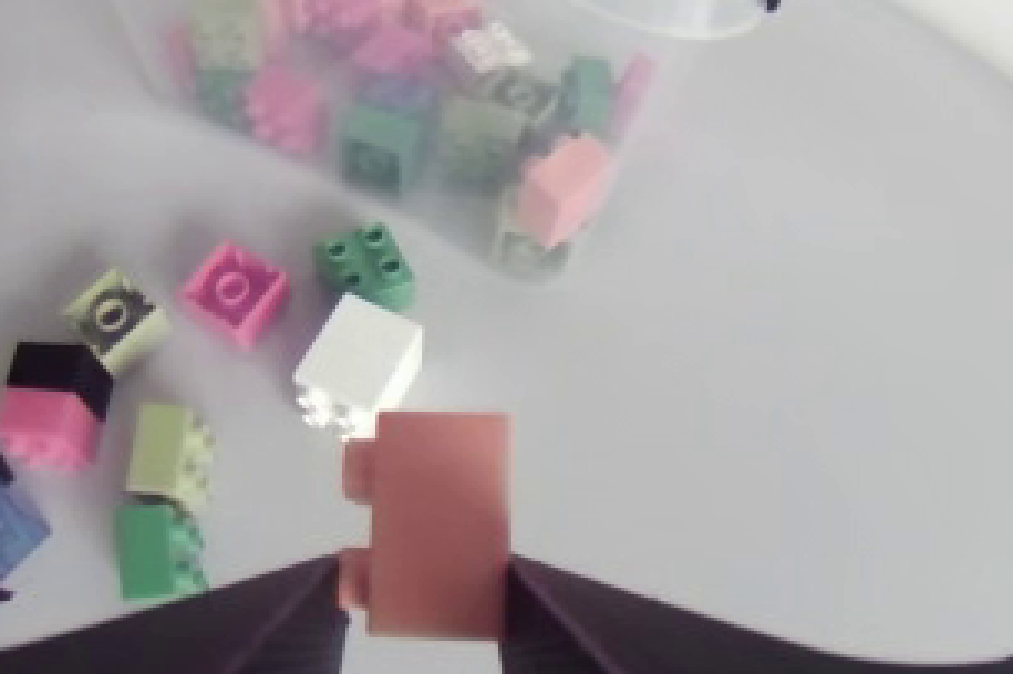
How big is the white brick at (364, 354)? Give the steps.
Physical size ≈ 4.7 cm
Opposite edges: (326, 426), (389, 309)
Size in the image = √((389 - 326)² + (426 - 309)²) = 133 px
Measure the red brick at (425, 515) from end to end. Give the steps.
Physical size ≈ 3.1 cm
Opposite edges: (425, 413), (425, 639)
Size in the image = 639 - 413 = 226 px
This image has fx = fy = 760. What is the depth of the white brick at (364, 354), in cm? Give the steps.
Depth = focal length × physical size / size in the image = 760 × 4.7 / 133 = 26.9 cm
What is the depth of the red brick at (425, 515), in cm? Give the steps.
Depth = focal length × physical size / size in the image = 760 × 3.1 / 226 = 10.4 cm
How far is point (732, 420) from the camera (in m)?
0.289
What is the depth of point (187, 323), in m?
0.301
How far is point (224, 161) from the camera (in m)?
0.340
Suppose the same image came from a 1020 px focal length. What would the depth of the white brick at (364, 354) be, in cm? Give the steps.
Depth = focal length × physical size / size in the image = 1020 × 4.7 / 133 = 36.0 cm
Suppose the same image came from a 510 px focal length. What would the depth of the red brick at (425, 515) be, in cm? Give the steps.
Depth = focal length × physical size / size in the image = 510 × 3.1 / 226 = 7.0 cm
